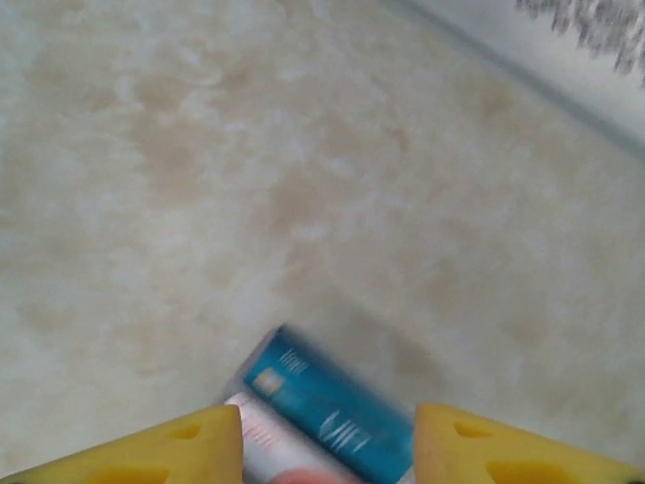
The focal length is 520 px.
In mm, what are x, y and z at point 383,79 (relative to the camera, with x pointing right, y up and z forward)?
(49, 131, 415)

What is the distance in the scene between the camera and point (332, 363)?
24.5 cm

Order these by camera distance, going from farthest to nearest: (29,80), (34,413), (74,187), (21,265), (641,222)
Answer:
(641,222) > (29,80) > (74,187) > (21,265) > (34,413)

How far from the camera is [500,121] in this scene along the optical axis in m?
0.415

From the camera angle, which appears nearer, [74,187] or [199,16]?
[74,187]

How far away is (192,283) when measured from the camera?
1.054 ft

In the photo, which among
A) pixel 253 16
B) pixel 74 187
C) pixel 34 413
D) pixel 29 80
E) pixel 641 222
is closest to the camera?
pixel 34 413

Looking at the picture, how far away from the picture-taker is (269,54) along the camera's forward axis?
0.409 m

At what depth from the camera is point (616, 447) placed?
317 mm

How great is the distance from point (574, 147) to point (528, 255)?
116 millimetres

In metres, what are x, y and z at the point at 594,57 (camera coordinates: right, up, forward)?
(0.223, 0.151, 0.416)

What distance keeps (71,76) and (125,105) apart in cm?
4.7

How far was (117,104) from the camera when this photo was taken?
14.48 inches

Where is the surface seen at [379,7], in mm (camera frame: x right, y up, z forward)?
(50, 207, 450)

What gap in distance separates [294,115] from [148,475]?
341 millimetres

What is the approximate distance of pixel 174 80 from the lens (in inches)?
15.13

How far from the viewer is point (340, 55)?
41.9cm

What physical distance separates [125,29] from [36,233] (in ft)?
0.588

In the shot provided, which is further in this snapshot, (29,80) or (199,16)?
(199,16)

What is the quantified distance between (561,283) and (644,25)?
205mm

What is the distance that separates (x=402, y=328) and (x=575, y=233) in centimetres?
15.8

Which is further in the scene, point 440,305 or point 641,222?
point 641,222

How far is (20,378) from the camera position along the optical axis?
11.20 inches
